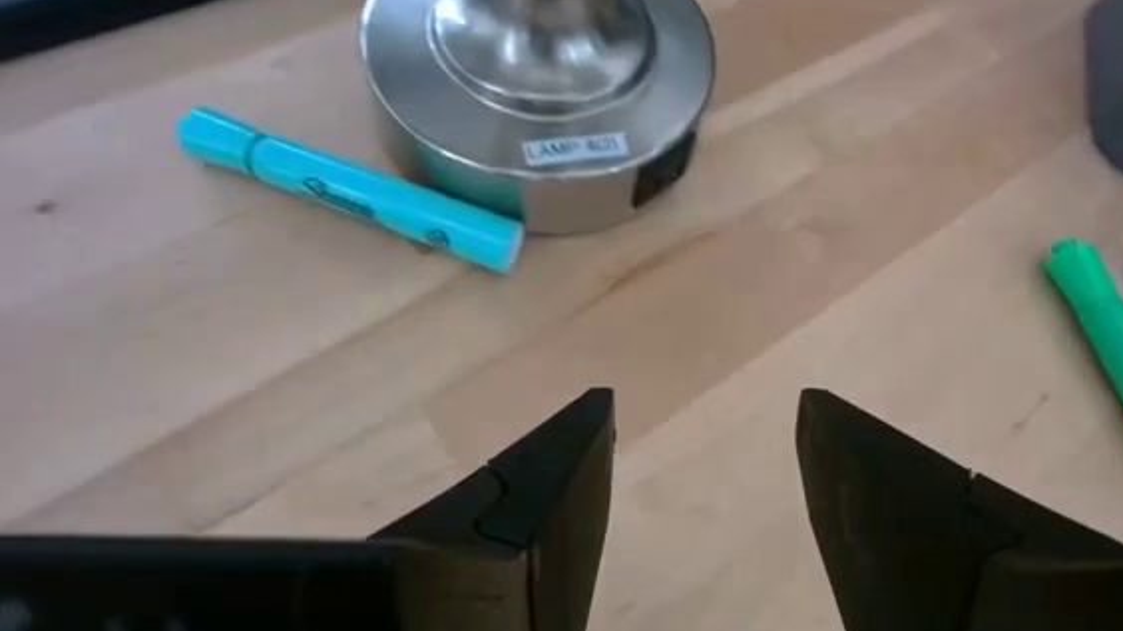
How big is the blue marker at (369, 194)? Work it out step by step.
Real span ≈ 12.5 cm
Endpoints: (178, 123), (517, 250)
Apparent span = sqrt((517 - 178)^2 + (250 - 123)^2) = 362 px
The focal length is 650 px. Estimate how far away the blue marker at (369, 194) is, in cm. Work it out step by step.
Distance from the camera = focal length * real span / apparent span = 650 * 12.5 / 362 = 22.4 cm
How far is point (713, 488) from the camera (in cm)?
20.5
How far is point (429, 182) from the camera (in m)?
0.225
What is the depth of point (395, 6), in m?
0.220
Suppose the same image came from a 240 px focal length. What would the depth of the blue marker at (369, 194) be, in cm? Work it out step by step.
Distance from the camera = focal length * real span / apparent span = 240 * 12.5 / 362 = 8.3 cm
